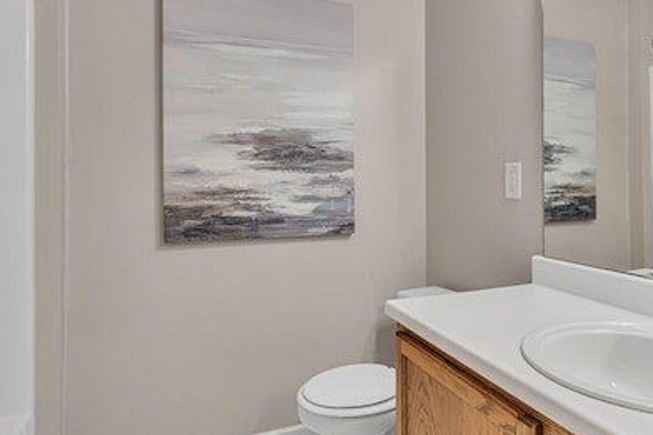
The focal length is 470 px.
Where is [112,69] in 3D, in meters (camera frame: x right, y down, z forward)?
(-0.78, -0.56, 1.85)

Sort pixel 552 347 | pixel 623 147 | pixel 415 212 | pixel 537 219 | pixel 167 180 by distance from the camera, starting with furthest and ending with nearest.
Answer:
1. pixel 415 212
2. pixel 167 180
3. pixel 537 219
4. pixel 623 147
5. pixel 552 347

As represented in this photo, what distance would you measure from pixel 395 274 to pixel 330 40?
111 centimetres

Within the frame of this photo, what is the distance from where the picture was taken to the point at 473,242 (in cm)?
191

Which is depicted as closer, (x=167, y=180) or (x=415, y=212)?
(x=167, y=180)

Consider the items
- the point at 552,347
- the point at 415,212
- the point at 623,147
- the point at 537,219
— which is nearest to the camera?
the point at 552,347

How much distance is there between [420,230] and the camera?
2291 mm

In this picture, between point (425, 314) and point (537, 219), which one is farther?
point (537, 219)

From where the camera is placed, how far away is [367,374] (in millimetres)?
1809

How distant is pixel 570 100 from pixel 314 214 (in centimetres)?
113

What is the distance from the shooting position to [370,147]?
2.17 metres

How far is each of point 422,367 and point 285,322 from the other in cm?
102

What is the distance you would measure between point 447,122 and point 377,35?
527mm

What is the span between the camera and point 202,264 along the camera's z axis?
1.99m

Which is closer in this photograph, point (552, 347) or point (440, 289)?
point (552, 347)

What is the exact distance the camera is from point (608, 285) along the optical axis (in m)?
1.23

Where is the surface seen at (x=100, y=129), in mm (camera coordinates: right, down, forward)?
(-811, -331, 1851)

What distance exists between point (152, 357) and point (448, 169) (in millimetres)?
1429

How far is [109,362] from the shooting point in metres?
1.92

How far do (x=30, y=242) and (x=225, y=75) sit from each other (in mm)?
886

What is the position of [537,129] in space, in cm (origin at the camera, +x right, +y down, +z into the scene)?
(73, -31, 153)

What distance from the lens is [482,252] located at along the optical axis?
187 centimetres

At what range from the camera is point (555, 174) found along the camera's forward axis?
4.75ft
